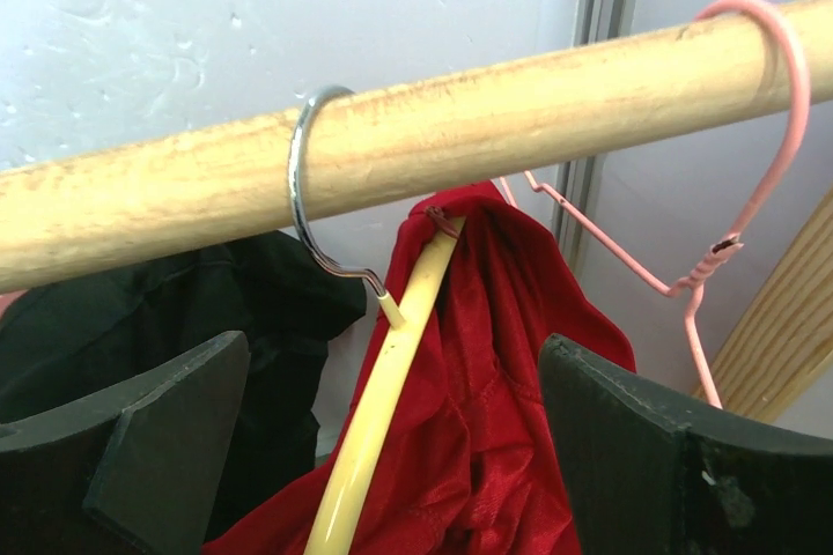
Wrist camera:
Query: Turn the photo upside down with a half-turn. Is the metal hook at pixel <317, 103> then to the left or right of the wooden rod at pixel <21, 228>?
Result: Left
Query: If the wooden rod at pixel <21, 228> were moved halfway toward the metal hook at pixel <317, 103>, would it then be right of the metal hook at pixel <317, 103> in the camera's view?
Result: No
